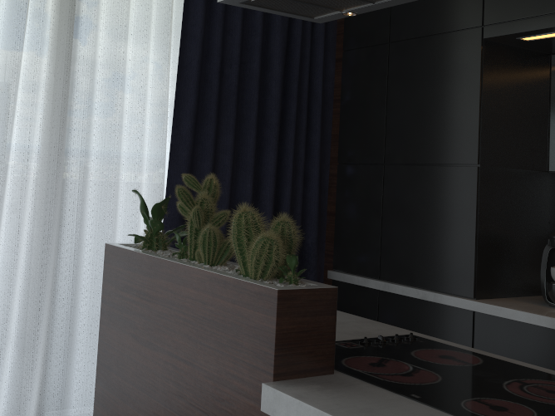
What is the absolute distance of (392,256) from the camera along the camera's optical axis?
3558 mm

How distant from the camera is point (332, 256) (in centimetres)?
394

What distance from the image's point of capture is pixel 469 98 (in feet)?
10.4

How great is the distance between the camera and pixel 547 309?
119 inches

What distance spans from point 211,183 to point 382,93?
1661mm

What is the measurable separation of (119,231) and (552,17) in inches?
81.3

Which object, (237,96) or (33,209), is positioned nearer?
(33,209)

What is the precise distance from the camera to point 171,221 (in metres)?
3.42

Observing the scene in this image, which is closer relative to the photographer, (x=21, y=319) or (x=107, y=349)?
(x=107, y=349)

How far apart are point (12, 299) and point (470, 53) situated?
87.1 inches

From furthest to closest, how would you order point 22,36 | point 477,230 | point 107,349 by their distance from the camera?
point 477,230 > point 22,36 > point 107,349

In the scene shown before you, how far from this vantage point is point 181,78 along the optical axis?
3403mm

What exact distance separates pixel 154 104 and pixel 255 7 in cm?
109

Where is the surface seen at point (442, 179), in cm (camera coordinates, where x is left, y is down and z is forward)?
(-73, -13, 331)

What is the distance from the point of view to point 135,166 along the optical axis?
11.0 feet

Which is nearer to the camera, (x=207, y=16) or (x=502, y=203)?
(x=502, y=203)

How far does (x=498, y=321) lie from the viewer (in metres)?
3.07

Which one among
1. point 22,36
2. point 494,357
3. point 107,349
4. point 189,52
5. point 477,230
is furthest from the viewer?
point 189,52

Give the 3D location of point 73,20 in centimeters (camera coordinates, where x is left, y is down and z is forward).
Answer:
(89, -81, 310)

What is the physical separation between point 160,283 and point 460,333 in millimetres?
1558

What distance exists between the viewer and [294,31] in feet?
12.3

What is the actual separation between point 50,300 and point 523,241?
2085 millimetres

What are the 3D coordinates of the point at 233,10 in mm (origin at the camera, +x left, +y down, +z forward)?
(215, -976, 3548)
